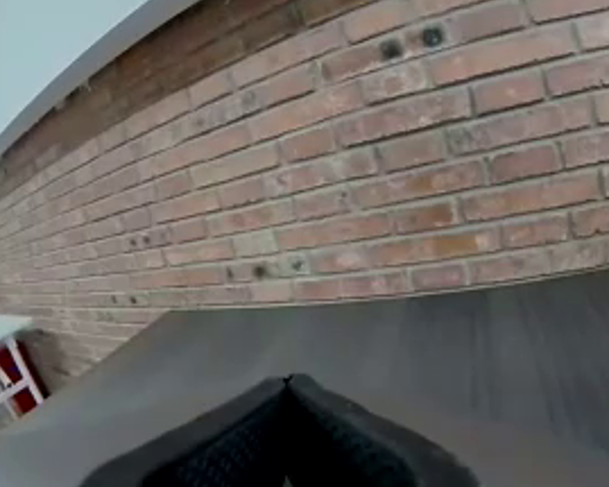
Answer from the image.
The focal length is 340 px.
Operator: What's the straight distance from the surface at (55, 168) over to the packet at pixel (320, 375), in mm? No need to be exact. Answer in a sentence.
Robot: No packet in view, so I can't say.
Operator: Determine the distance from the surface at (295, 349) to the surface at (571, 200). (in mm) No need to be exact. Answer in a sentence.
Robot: I get 524 mm.
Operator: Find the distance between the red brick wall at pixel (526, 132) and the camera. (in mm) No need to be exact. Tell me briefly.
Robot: 468 mm from the camera.
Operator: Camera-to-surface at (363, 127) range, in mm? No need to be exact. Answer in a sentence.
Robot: The depth is 567 mm.
